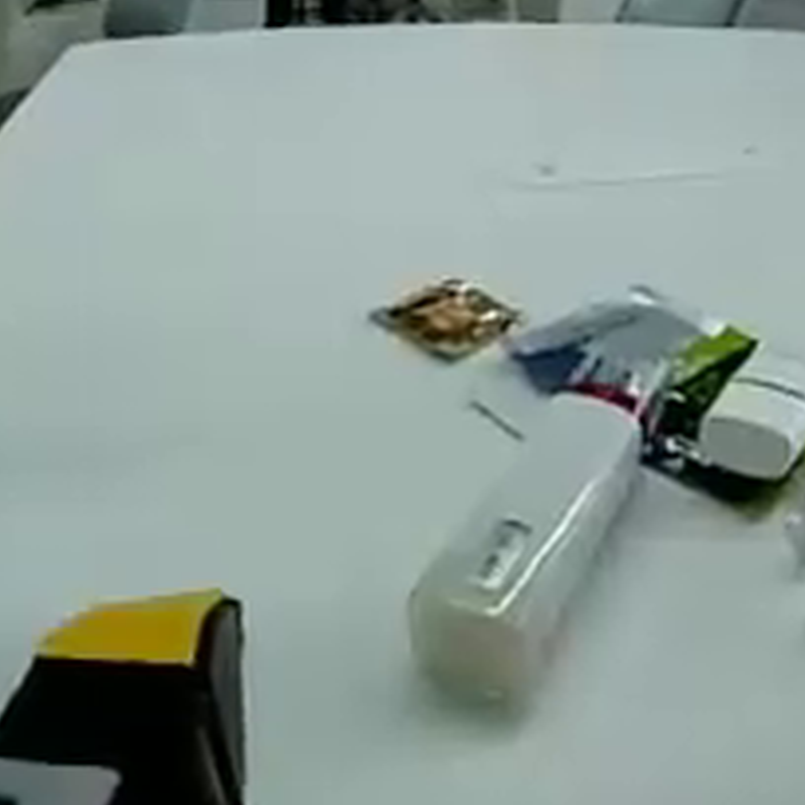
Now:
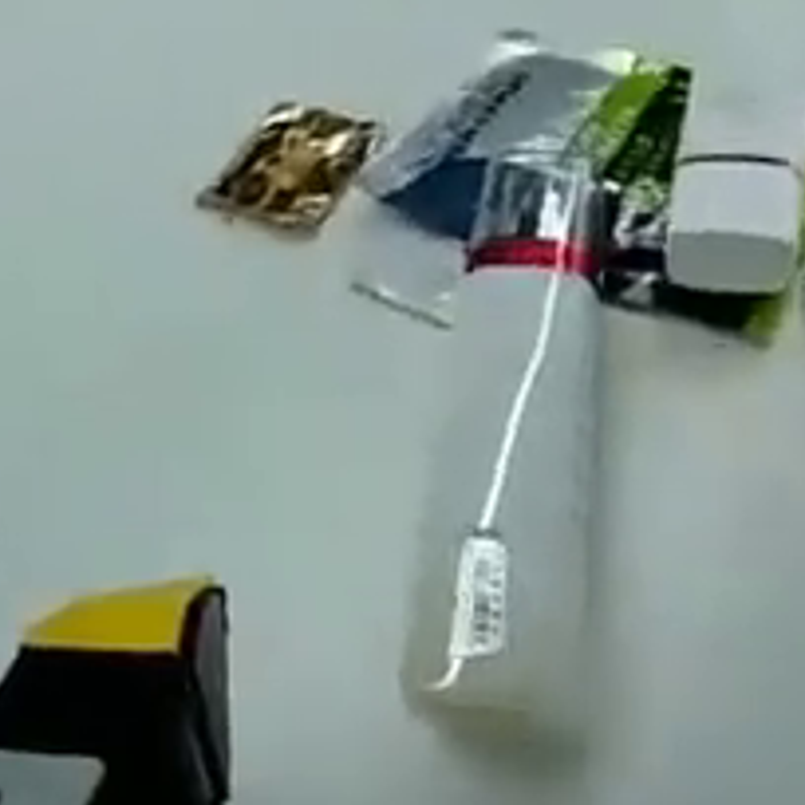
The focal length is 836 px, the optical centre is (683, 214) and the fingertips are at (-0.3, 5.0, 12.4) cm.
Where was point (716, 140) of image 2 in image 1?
[760, 372]
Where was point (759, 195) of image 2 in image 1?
[779, 411]
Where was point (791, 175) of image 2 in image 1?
out of view
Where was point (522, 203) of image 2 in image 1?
[613, 376]
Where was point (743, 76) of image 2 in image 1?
[798, 345]
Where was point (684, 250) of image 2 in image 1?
[712, 432]
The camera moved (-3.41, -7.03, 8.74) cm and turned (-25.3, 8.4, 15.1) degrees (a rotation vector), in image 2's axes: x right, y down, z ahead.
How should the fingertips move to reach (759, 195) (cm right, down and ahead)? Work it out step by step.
Same point in image 1: (779, 411)
Lens distortion: small
Corrected for the turn = (779, 411) rotated by (25.3, -8.4, -15.1) degrees = (654, 24)
Disparity in y = 24 - 195 = -171 px
Pixels from centre = 24 - 214 = -190 px
Depth = (focal length · move down - pixels from centre · move ahead) / disparity = (836 · (-7.03) - (-190) · 8.74) / (-171) = (-5877.08 - (-1660.6)) / (-171) = -4216.48 / (-171) = 24.7 cm
Right of the camera = (x - centre x) · depth / focal length = (759 - 683) · 24.7 / 836 = 2.2 cm
Down from the camera = (y - centre y) · depth / focal length = (195 - 214) · 24.7 / 836 = -0.6 cm
From the fingertips = (right, down, depth) - fingertips = (2.2, -0.6, 24.7) - (-0.3, 5.0, 12.4) = (2.5, -5.6, 12.3) cm
Would closing now pinch that exact spot? no
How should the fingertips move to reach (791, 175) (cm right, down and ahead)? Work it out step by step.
Same point in image 1: out of view, so can't triangulate
Estimated depth ≈ 26.1 cm
Right of the camera = (x - centre x) · depth / focal length = (791 - 683) · 26.1 / 836 = 3.4 cm
Down from the camera = (y - centre y) · depth / focal length = (175 - 214) · 26.1 / 836 = -1.2 cm
From the fingertips = (right, down, depth) - fingertips = (3.4, -1.2, 26.1) - (-0.3, 5.0, 12.4) = (3.7, -6.2, 13.7) cm
Would closing now pinch that exact spot? no
